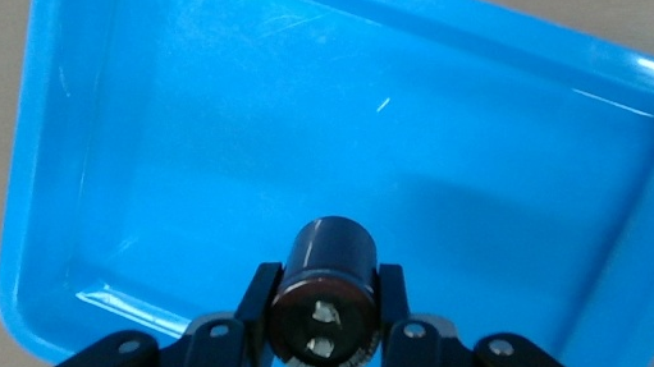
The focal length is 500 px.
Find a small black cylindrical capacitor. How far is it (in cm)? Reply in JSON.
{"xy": [323, 325], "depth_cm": 12.7}
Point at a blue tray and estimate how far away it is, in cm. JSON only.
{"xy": [234, 82], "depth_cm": 25.8}
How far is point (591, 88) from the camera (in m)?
0.23
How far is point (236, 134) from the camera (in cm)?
26.4
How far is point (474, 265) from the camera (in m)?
0.26
